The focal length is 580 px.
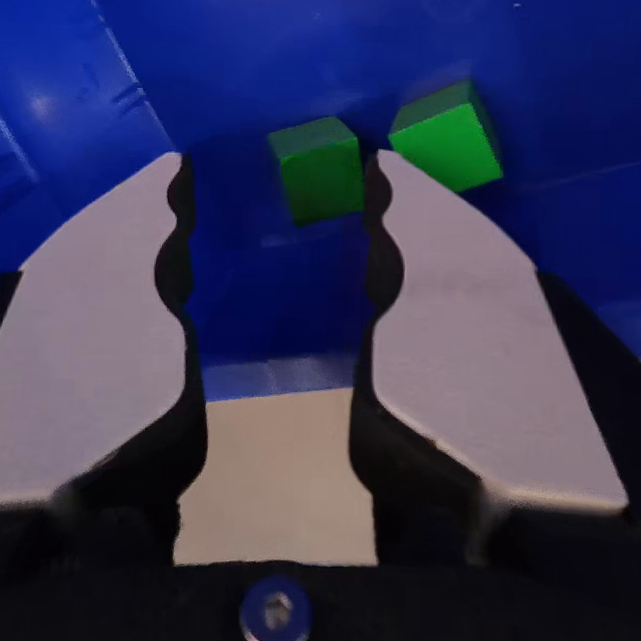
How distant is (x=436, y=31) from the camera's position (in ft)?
0.44

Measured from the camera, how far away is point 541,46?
131mm

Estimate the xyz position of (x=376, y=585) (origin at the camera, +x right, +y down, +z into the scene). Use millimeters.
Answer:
(5, 22, 57)

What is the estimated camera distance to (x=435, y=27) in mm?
133

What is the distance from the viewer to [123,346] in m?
0.08

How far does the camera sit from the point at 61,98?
139mm

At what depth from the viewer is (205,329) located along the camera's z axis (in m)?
0.17

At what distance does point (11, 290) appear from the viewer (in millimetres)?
85

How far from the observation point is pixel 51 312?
0.08 metres

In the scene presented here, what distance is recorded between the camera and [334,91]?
0.488 ft

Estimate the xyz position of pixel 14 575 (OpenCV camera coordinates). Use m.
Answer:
(-0.029, 0.023, 0.060)

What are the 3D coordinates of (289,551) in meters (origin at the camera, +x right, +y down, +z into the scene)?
(-0.016, 0.104, 0.305)
